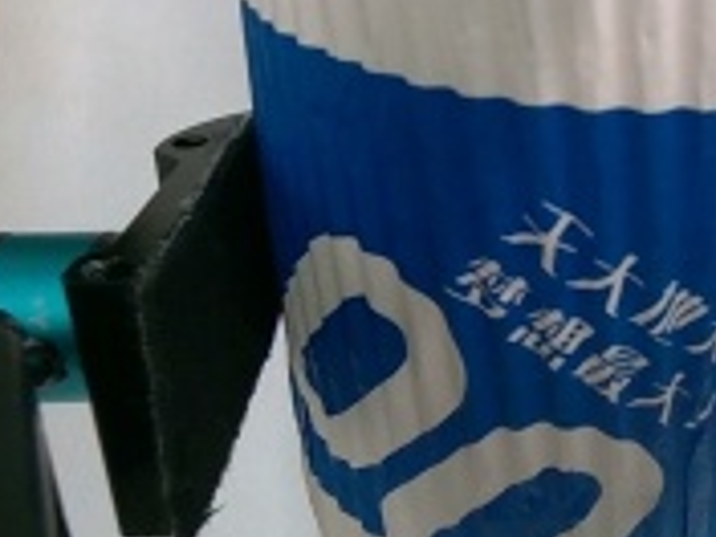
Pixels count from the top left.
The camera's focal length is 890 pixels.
What's farther from the viewpoint: pixel (547, 530) or pixel (506, 18)? Answer: pixel (547, 530)
farther from camera: pixel (583, 83) than pixel (201, 396)? (yes/no) Answer: no
In the actual world, pixel (547, 530) is how far from pixel (201, 396)? Answer: 36 millimetres
the depth at pixel (160, 486)? Answer: 81 millimetres
I want to know how far pixel (583, 83) is from pixel (233, 83). Answer: 178 millimetres
Along the viewing direction, how far away is pixel (510, 416)? Answer: 81 millimetres
In this image, is pixel (233, 83) over 460 millimetres away from the camera? (yes/no) Answer: no
Not the pixel distance, the real one: how far is pixel (160, 486) from pixel (510, 416)? Answer: 31 millimetres
